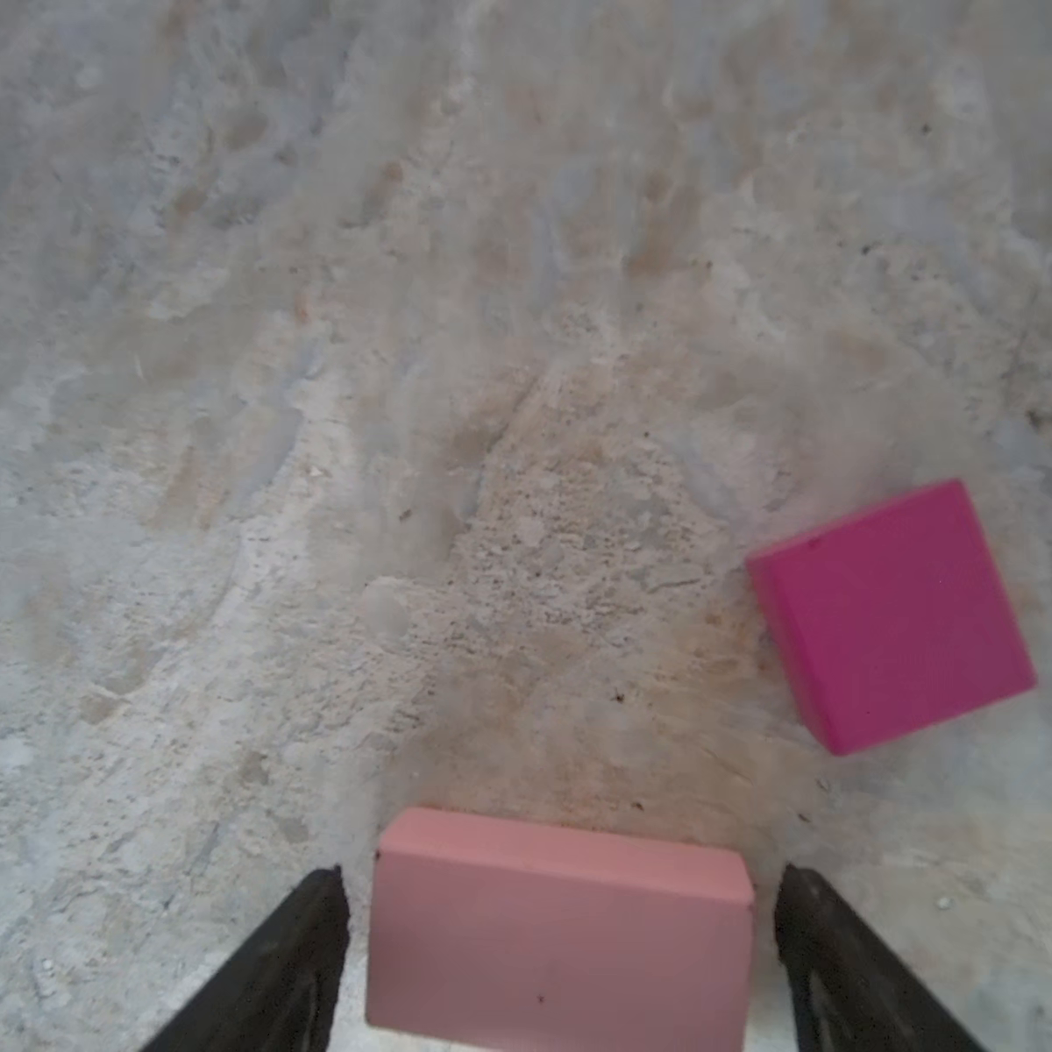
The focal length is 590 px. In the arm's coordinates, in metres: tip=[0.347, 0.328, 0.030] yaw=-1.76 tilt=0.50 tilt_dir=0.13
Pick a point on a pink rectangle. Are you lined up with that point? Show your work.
Pink rectangle: at (557, 930)
Going straight down, the gripper lands at: (552, 905)
Error right in the image ≈ 0.002 m
Error up in the image ≈ -0.003 m
Image right, in the arm's axes = (cos(yaw), sin(yaw)) = (cos(-1.76), sin(-1.76)) = (-0.188, -0.982)
Image up, in the arm's axes = (-sin(yaw), cos(yaw)) = (0.982, -0.188)
Move = error right × image right + error up × image up = 0.002 × (-0.188, -0.982) + (-0.003) × (0.982, -0.188) = (-0.003, -0.001) m
New position = tip + move = (0.347, 0.328) + (-0.003, -0.001) = (0.344, 0.327) m
Distance to move = √((-0.003)² + (-0.001)²) = 0.003 m
Lined up (within 0.02 m)? 0.003 < 0.02, so yes
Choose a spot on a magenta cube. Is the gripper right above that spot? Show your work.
Magenta cube: at (892, 615)
Going straight down, the gripper lands at: (552, 905)
Error right in the image ≈ 0.050 m
Error up in the image ≈ 0.043 m
Image right, in the arm's axes = (cos(yaw), sin(yaw)) = (cos(-1.76), sin(-1.76)) = (-0.188, -0.982)
Image up, in the arm's axes = (-sin(yaw), cos(yaw)) = (0.982, -0.188)
Move = error right × image right + error up × image up = 0.050 × (-0.188, -0.982) + 0.043 × (0.982, -0.188) = (0.033, -0.057) m
New position = tip + move = (0.347, 0.328) + (0.033, -0.057) = (0.380, 0.271) m
Distance to move = √(0.033² + (-0.057)²) = 0.066 m
Lined up (within 0.02 m)? 0.066 ≥ 0.02, so no
